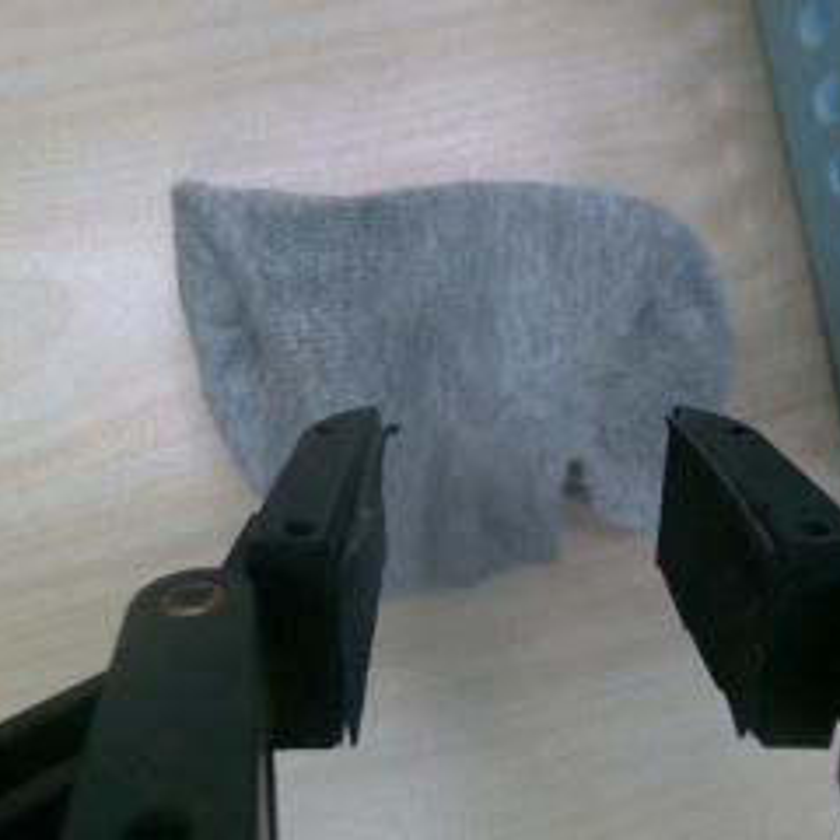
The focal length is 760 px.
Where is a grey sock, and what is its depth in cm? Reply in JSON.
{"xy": [463, 383], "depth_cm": 16.3}
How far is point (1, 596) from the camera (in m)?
0.163
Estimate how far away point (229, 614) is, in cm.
6.7
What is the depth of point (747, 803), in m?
0.184
